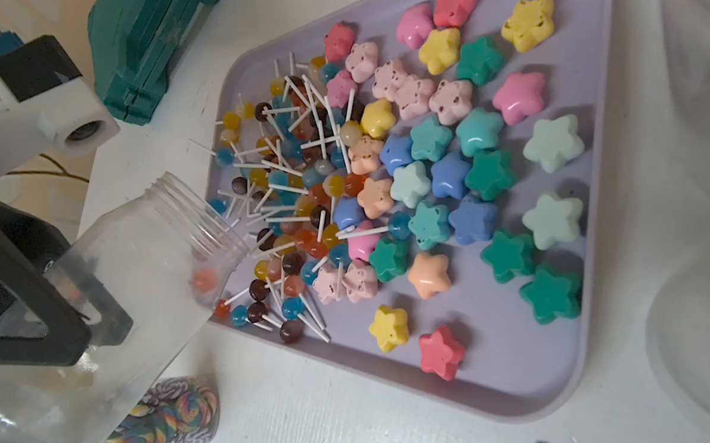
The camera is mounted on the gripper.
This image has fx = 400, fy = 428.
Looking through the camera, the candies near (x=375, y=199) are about 23.4cm away.
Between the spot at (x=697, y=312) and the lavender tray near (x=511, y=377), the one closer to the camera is the spot at (x=697, y=312).
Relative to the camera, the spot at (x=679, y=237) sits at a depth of 15.8cm.
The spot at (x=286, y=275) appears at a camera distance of 28.0cm.
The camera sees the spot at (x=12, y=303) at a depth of 17.9cm.
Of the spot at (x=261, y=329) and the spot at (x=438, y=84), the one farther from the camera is the spot at (x=261, y=329).
